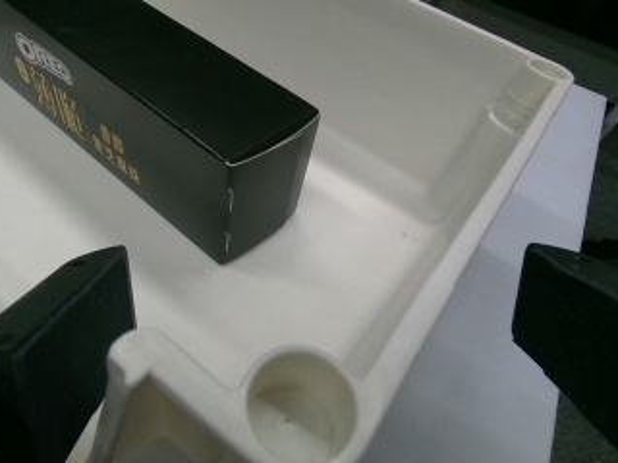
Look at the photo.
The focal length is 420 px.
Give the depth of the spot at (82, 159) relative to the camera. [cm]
Approx. 18.7cm.

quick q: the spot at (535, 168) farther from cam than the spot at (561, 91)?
Yes.

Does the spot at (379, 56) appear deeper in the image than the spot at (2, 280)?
Yes.

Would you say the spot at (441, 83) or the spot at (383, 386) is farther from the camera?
The spot at (441, 83).

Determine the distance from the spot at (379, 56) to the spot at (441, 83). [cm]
Approx. 3.3cm.

